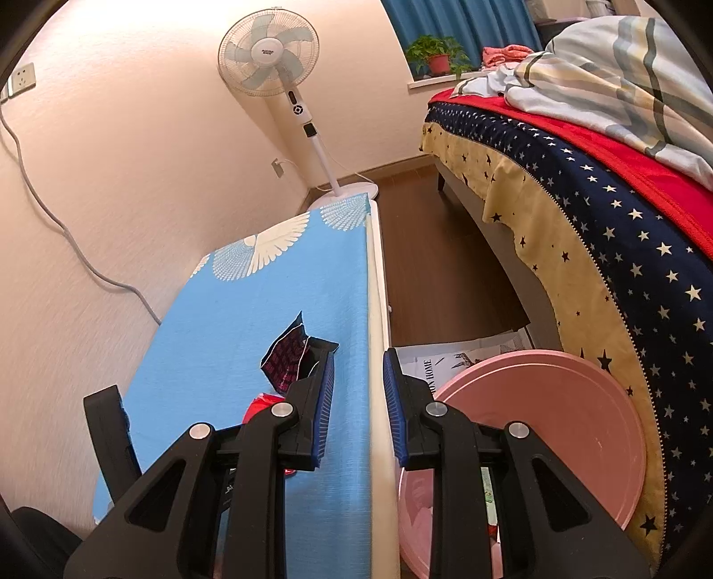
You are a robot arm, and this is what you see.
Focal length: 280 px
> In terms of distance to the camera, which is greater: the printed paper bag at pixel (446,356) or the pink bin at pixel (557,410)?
printed paper bag
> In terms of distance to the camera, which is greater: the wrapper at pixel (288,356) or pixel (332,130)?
pixel (332,130)
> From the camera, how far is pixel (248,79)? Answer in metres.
0.835
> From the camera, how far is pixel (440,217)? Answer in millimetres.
1020
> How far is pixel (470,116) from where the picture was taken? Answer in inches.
17.6
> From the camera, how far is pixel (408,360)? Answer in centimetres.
58.9
